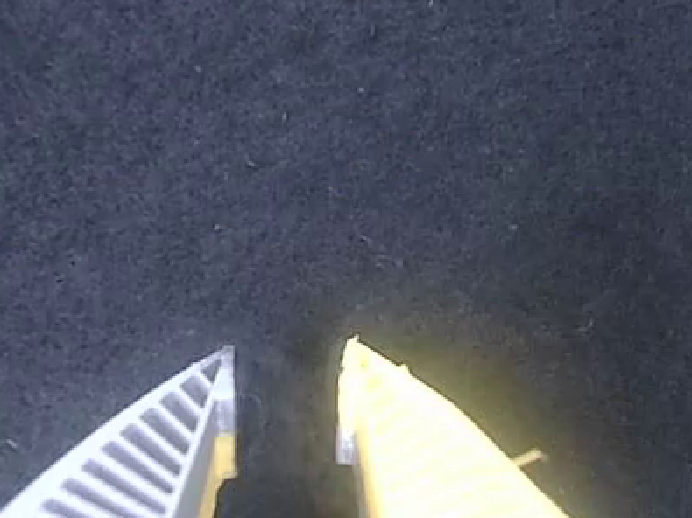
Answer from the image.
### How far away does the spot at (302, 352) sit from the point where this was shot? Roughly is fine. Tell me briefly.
Close to 15 cm.

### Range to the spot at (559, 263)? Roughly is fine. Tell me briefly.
Somewhere near 16 cm.

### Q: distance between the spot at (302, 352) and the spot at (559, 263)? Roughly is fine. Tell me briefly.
Best guess: 5 cm.

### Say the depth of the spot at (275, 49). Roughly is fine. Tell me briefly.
I'd estimate 15 cm.

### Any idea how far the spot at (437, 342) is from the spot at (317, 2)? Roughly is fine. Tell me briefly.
Approximately 7 cm.

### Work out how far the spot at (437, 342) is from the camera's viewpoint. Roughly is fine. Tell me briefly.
It's 15 cm away.

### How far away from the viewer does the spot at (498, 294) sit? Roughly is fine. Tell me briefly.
Looks like 15 cm.

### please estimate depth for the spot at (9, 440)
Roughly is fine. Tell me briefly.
Roughly 14 cm from the viewpoint.

